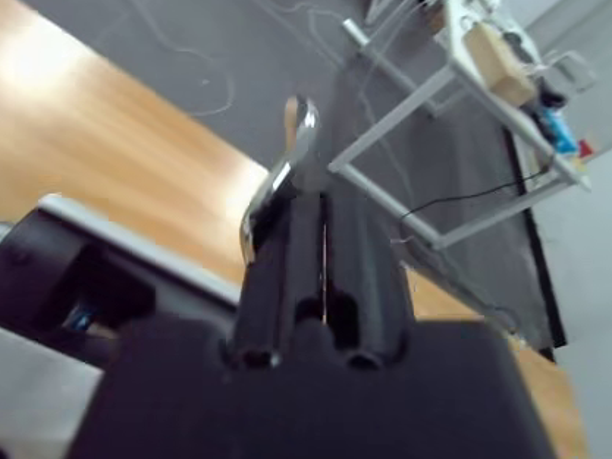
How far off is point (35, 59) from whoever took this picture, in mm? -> 455
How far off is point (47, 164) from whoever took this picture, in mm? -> 412
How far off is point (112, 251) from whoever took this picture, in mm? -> 187
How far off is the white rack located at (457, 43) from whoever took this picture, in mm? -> 1574
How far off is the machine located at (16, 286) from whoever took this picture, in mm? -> 157
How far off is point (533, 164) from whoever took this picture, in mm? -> 3671
